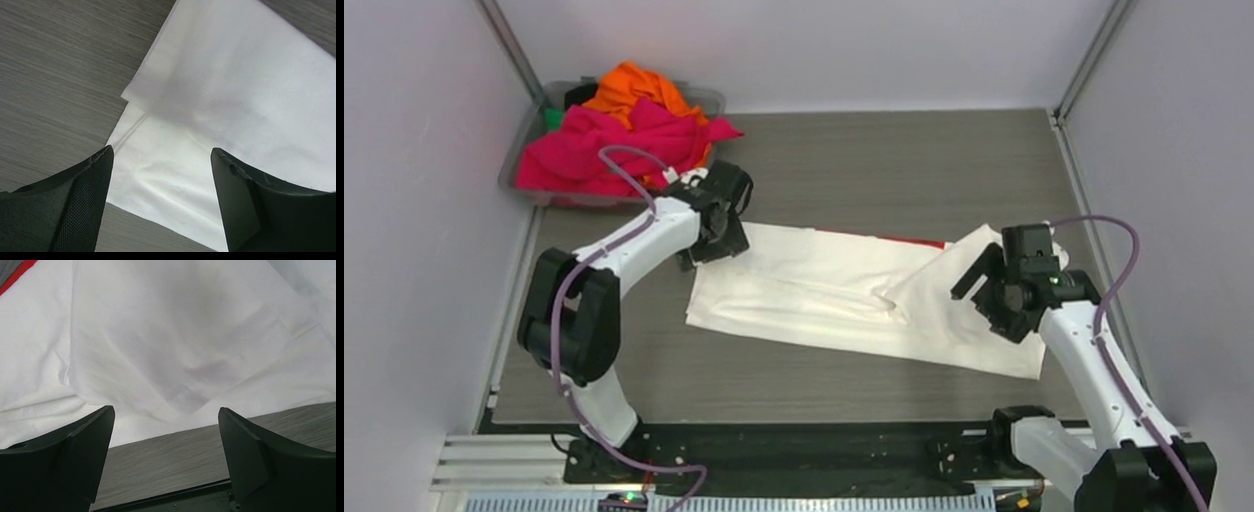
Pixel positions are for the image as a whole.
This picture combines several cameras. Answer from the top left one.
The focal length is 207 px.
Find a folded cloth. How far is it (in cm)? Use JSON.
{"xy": [225, 79], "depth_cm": 18.6}
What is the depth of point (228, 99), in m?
0.193
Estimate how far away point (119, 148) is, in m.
0.216
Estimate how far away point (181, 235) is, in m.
0.264
